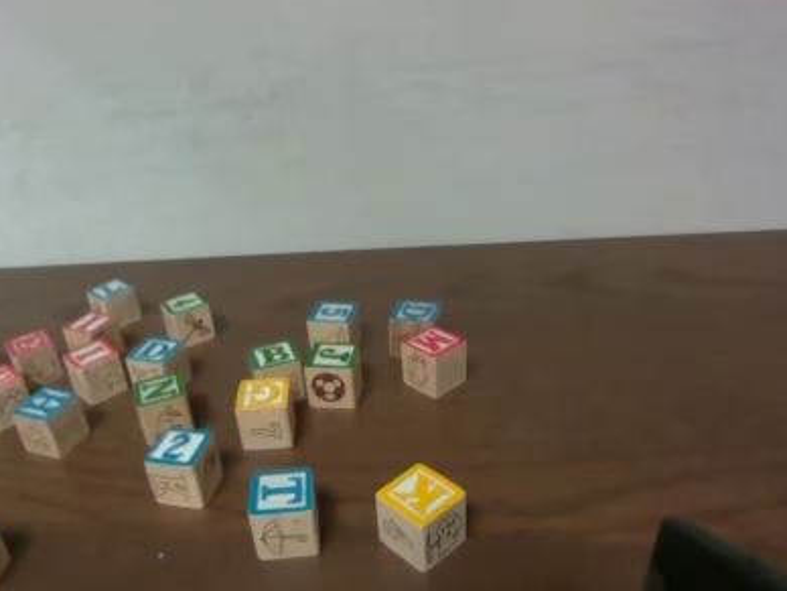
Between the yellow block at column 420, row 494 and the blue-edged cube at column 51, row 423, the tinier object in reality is the yellow block.
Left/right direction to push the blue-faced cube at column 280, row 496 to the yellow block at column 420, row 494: right.
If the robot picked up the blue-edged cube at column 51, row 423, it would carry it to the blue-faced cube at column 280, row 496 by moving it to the right in the frame.
